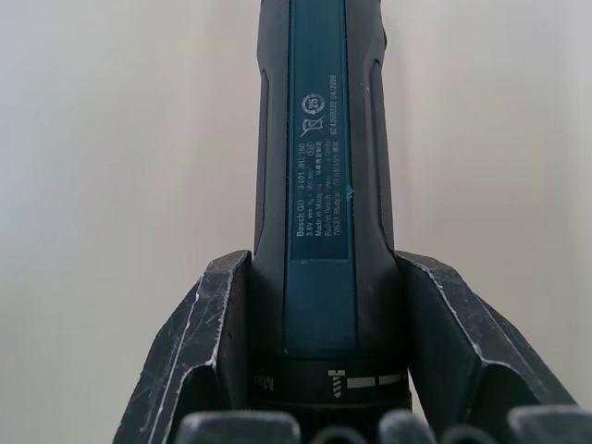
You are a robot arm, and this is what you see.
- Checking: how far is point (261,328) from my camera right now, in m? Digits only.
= 0.076
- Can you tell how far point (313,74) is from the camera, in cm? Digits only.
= 8.7
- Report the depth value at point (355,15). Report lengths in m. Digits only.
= 0.092
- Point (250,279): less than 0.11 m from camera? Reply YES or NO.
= YES.
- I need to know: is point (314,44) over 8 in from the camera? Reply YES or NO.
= NO.
